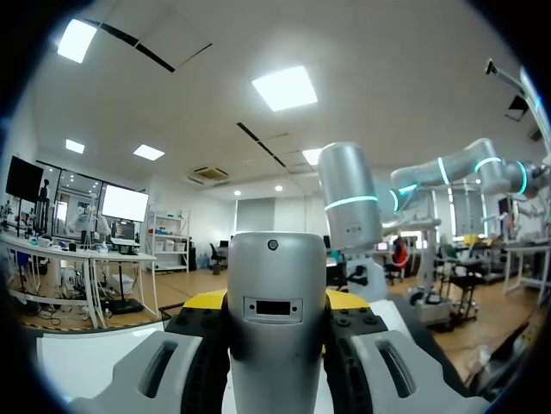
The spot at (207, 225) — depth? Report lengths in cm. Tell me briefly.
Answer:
The estimated depth of the spot at (207, 225) from the camera is 570.1 cm.
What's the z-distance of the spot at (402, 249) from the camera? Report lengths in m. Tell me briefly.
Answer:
Seen from the camera, the spot at (402, 249) lies at a depth of 3.410 m.
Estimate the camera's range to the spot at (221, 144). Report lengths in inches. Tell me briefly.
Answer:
From the viewpoint of this photo, the spot at (221, 144) is 117.2 in away.
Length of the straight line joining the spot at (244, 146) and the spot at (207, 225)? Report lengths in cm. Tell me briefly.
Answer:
Taking depth into account, the spot at (244, 146) and the spot at (207, 225) are 355.4 cm apart.
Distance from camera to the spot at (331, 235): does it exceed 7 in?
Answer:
Yes
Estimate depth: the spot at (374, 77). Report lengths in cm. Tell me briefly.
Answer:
The distance from the camera to the spot at (374, 77) is 137.5 cm.
